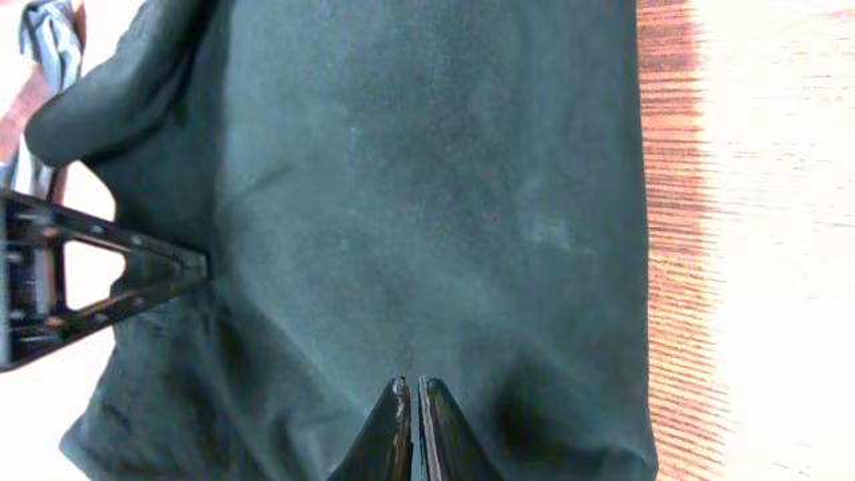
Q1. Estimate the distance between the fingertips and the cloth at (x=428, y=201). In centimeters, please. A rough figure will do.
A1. The cloth at (x=428, y=201) is located 8 cm from the end effector's fingertips.

